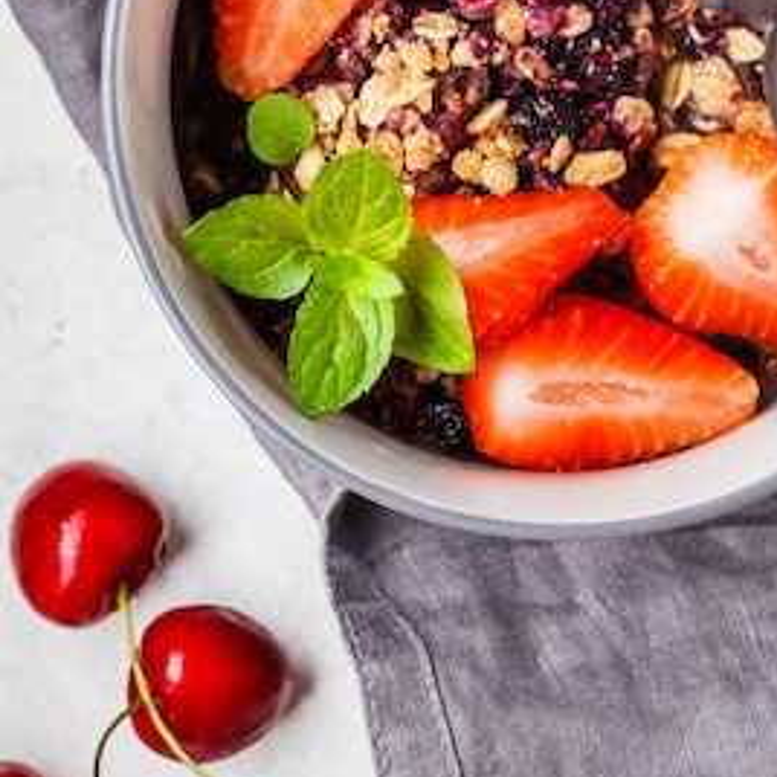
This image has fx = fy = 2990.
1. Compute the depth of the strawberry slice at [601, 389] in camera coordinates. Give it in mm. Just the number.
442
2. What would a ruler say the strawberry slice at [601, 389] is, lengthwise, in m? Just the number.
0.043
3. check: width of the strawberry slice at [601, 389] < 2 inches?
Yes
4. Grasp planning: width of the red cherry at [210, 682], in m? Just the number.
0.025
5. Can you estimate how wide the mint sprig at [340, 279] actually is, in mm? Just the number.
42
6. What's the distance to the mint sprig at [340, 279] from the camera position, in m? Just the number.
0.423
